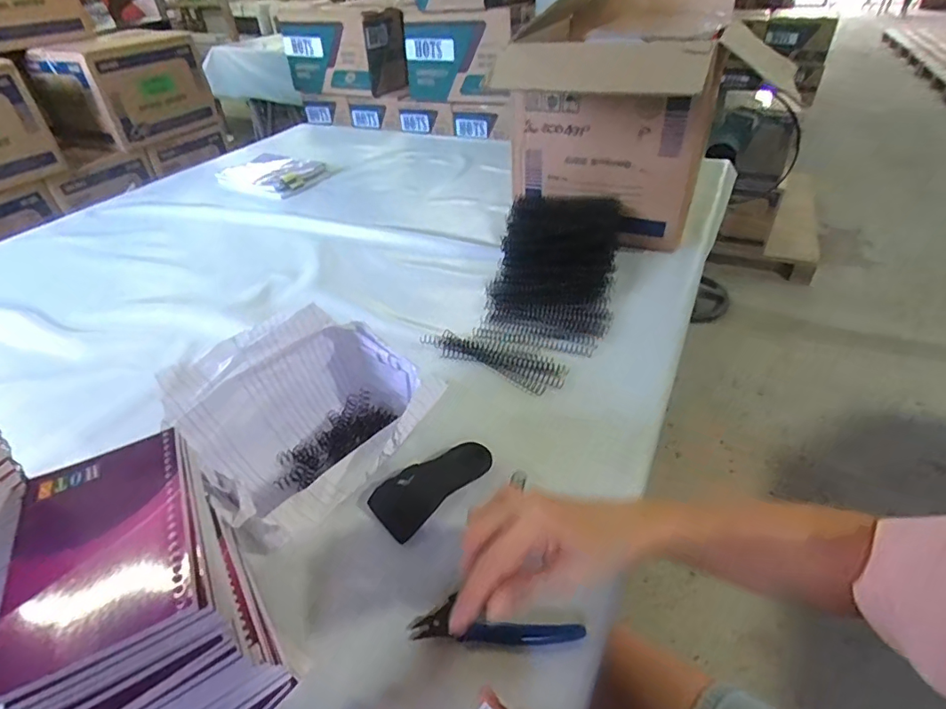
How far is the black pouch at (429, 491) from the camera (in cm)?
48.2
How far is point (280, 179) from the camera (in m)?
1.172
